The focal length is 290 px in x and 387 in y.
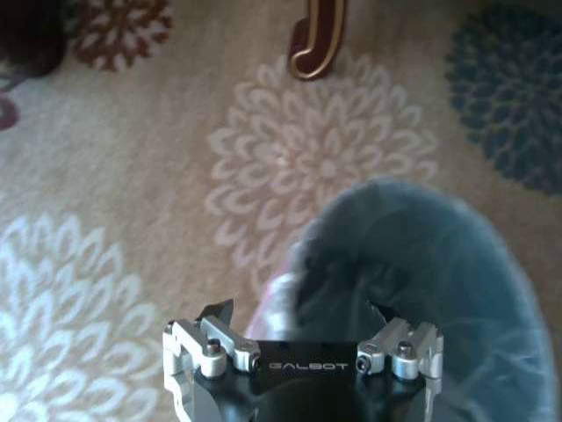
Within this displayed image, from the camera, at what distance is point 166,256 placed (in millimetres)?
503

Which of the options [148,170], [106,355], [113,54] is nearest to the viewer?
[106,355]

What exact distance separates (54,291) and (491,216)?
799 mm

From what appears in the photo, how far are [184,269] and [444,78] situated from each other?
630 mm

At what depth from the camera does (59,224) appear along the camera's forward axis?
1.667 ft

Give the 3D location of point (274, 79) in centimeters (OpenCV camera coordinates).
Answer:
(-2.3, -21.9, 61.7)

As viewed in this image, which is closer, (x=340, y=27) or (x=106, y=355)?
(x=106, y=355)

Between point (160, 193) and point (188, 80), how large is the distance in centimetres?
19.9

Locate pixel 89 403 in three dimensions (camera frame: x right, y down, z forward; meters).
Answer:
(-0.311, 0.224, 0.449)

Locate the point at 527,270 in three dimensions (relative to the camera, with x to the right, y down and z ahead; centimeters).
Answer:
(44.8, 7.7, 52.5)

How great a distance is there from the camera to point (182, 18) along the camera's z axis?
2.133 ft

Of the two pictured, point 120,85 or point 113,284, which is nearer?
point 113,284

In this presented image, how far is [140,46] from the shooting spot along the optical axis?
62.7cm

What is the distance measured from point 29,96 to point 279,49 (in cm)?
52.1

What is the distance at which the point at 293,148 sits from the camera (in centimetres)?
57.8

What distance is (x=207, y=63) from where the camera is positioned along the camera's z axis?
2.024 ft

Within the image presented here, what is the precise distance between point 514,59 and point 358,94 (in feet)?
1.319

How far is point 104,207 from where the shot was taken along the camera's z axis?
0.520m

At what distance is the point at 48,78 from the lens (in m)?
0.598

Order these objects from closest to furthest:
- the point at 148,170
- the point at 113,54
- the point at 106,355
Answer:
the point at 106,355
the point at 148,170
the point at 113,54

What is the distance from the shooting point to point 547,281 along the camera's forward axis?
0.524 m

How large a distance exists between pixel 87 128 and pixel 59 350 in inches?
12.20

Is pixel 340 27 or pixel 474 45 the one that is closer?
pixel 340 27
